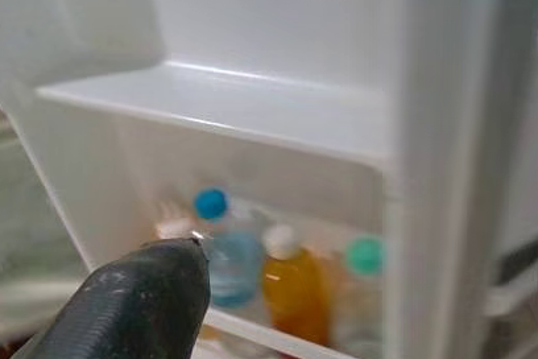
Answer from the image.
A grasp on the white lid at [282, 244] requires a jaw opening of about 3.6 centimeters.
